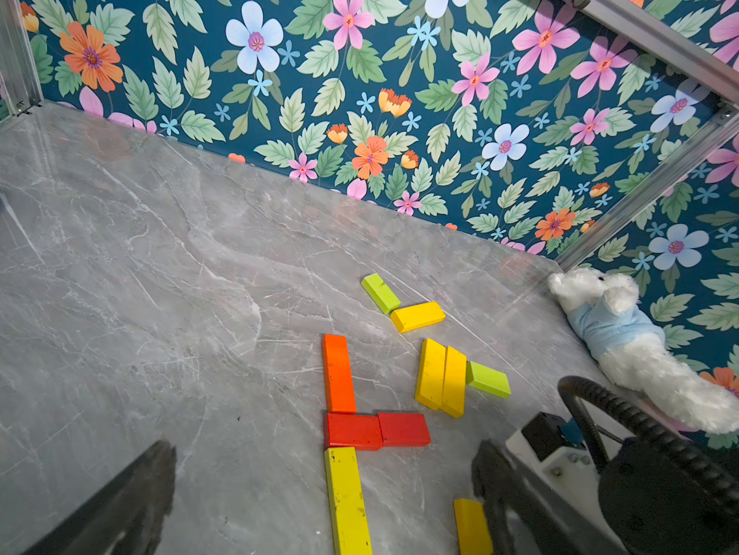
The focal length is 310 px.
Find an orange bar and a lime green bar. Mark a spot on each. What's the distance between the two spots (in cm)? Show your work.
Orange bar: at (335, 357), depth ≈ 36.6 cm
Lime green bar: at (378, 290), depth ≈ 47.1 cm
Offset in the image plane ≈ 9.7 cm
Depth offset = 47.1 - 36.6 = 10.5 cm
Straight-line distance = √(offset in the image plane² + depth offset²) = √(9.7² + 10.5²) = 14.3 cm
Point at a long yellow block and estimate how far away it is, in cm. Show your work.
Location: (342, 465)
Edge pixels: (329, 503), (363, 499)
Size in pixels = √((363 - 329)² + (503 - 499)²) = 34 px
True size ≈ 3.1 cm
Depth = focal length × true size / size in pixels = 310 × 3.1 / 34 = 28.3 cm
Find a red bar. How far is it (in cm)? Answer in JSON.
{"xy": [403, 426], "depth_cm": 34.1}
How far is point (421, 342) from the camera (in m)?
0.453
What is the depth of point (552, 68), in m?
0.532
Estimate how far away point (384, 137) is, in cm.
59.8
